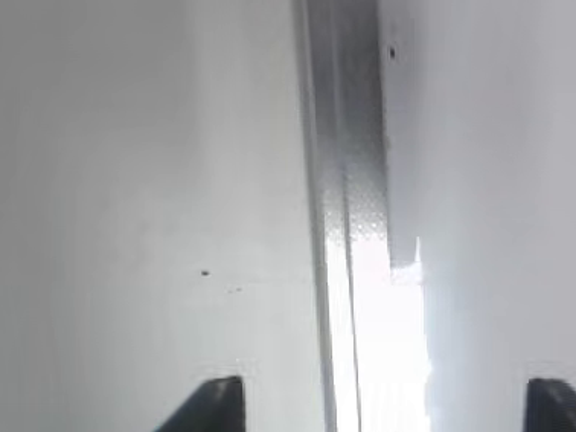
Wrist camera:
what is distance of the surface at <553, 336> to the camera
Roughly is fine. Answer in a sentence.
From the viewpoint of this photo, the surface at <553, 336> is 8 inches away.
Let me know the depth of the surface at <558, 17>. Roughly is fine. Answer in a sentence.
From where the picture was taken, the surface at <558, 17> is about 7 inches away.
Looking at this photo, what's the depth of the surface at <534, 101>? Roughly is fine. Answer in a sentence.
Along the camera's viewing axis, the surface at <534, 101> is 7 inches out.
